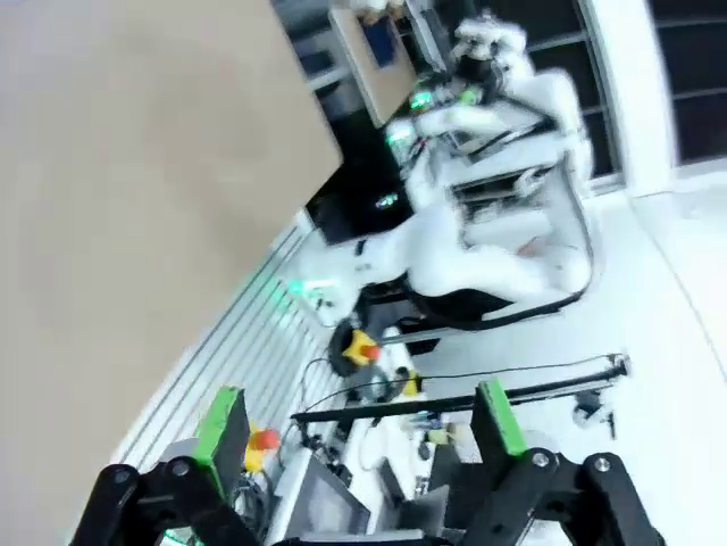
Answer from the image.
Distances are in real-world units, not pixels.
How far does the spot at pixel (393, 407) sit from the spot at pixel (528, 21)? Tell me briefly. About 406.4cm apart.
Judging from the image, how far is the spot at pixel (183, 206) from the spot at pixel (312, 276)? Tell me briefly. Just about 49.3cm.
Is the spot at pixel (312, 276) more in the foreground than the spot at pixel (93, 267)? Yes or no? No.
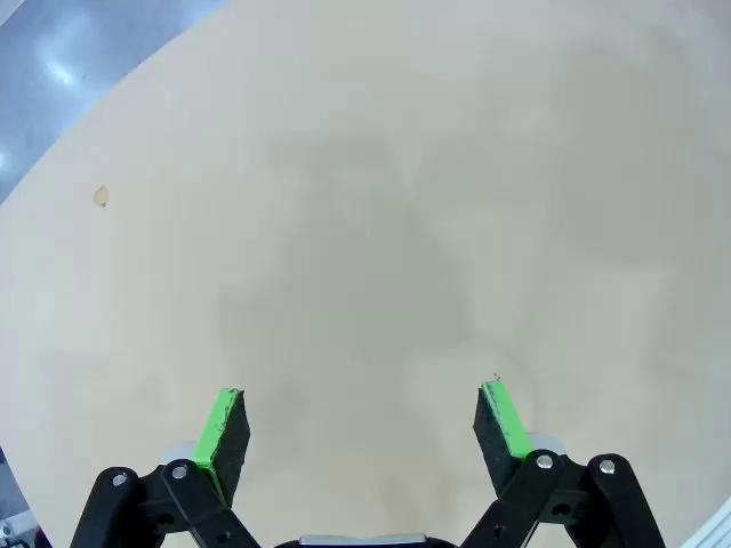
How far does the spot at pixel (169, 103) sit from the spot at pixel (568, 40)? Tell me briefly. About 32.2cm apart.
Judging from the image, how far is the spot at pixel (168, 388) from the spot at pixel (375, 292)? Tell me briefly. Just about 15.7cm.
